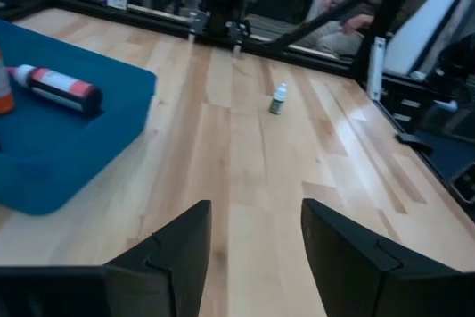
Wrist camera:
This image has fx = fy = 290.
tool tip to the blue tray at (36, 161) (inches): 6.6
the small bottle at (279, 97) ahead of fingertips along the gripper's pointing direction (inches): 14.6
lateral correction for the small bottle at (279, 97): right
